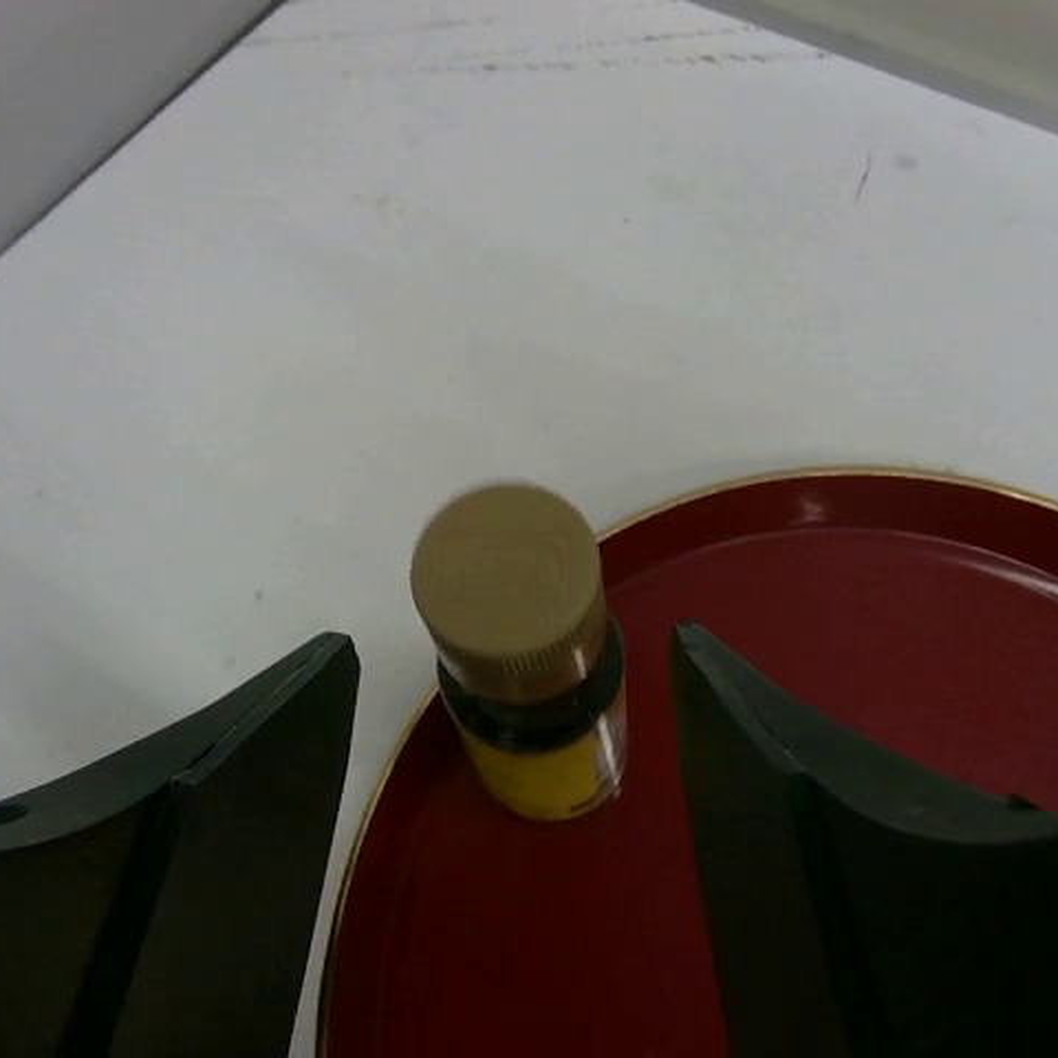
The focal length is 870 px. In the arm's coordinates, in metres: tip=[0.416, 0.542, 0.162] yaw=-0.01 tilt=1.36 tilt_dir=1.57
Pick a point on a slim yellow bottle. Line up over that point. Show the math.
Slim yellow bottle: pixel (519, 662)
Where the gripper would land: (510, 649)
Error right in the picture ≈ 0.004 m
Error up in the picture ≈ -0.011 m
Picture right, in the arm's axes = (cos(yaw), sin(yaw)) = (cos(-0.01), sin(-0.01)) = (1.000, -0.010)
Picture up, in the arm's axes = (-sin(yaw), cos(yaw)) = (0.010, 1.000)
Move = error right · picture right + error up · picture up = 0.004 · (1.000, -0.010) + (-0.011) · (0.010, 1.000) = (0.004, -0.011) m
Goal = tip + move = (0.416, 0.542) + (0.004, -0.011) = (0.420, 0.531) m
Length of the move = √(0.004² + (-0.011)²) = 0.012 m
Lined up before moving (within 0.02 m)? 0.012 < 0.02, so yes
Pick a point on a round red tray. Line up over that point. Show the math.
Round red tray: pixel (933, 662)
Where the gripper would land: (510, 649)
Error right in the picture ≈ 0.121 m
Error up in the picture ≈ 0.037 m
Picture right, in the arm's axes = (cos(yaw), sin(yaw)) = (cos(-0.01), sin(-0.01)) = (1.000, -0.010)
Picture up, in the arm's axes = (-sin(yaw), cos(yaw)) = (0.010, 1.000)
Move = error right · picture right + error up · picture up = 0.121 · (1.000, -0.010) + 0.037 · (0.010, 1.000) = (0.121, 0.036) m
Goal = tip + move = (0.416, 0.542) + (0.121, 0.036) = (0.537, 0.578) m
Length of the move = √(0.121² + 0.036²) = 0.126 m
Lined up before moving (within 0.02 m)? 0.126 ≥ 0.02, so no
